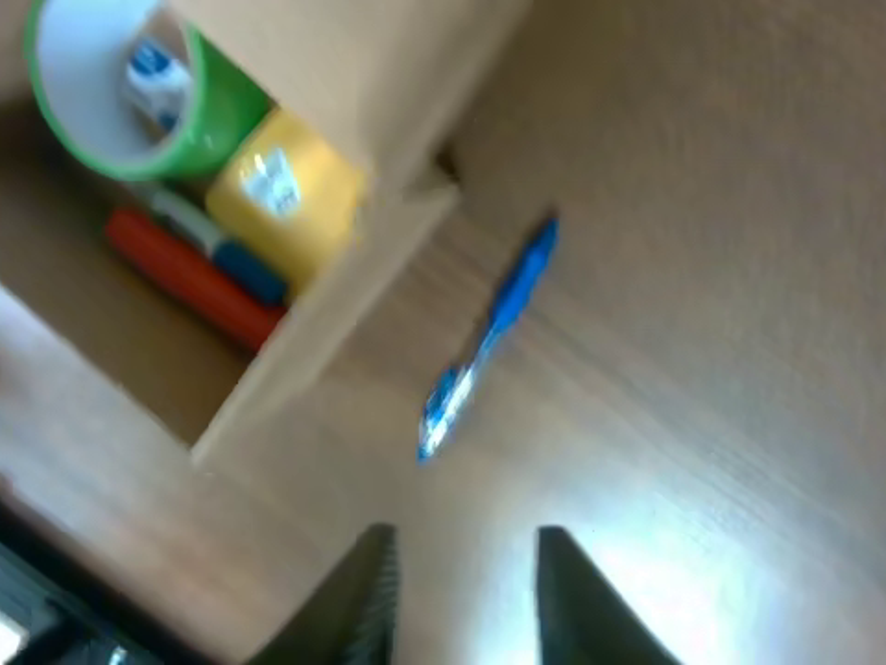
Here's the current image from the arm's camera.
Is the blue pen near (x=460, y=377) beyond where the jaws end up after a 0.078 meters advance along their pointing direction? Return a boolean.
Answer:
true
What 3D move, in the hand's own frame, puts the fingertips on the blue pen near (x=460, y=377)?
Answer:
0.006 meters to the left / 0.076 meters down / 0.194 meters forward
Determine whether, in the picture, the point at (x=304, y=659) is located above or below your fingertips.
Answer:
below
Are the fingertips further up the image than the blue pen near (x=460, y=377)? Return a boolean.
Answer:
false
